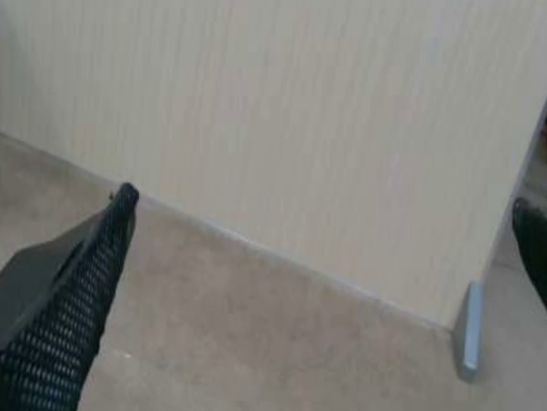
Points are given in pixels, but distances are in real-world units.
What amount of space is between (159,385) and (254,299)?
0.279m

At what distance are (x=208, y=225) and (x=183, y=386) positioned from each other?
0.433 m

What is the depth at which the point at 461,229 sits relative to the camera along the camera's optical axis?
97.1 centimetres

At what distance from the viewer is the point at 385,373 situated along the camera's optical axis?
33.50 inches

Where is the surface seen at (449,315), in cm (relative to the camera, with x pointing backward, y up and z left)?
(-102.3, -19.2, -41.2)

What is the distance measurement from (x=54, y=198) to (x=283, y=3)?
1.901ft

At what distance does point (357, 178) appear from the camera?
0.988 meters

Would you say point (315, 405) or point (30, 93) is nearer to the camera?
point (315, 405)

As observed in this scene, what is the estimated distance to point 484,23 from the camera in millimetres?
867

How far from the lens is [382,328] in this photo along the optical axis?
0.970m

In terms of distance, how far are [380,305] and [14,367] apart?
3.348 feet

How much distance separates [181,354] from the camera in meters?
0.739

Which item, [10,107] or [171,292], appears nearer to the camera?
[171,292]

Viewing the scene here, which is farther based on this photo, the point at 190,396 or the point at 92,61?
the point at 92,61

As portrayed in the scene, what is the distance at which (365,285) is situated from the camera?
1044 mm

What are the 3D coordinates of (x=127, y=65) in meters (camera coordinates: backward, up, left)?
(-1.023, 0.234, 0.325)

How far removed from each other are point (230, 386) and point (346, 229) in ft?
1.400

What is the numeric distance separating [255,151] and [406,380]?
484mm

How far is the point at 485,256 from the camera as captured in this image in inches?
38.48

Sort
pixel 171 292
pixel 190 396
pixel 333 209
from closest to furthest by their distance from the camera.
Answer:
pixel 190 396 < pixel 171 292 < pixel 333 209

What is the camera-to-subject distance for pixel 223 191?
41.46 inches

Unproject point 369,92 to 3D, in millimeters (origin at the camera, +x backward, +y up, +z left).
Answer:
(-940, 178, -203)

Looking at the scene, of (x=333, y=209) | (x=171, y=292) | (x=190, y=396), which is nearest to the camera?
(x=190, y=396)
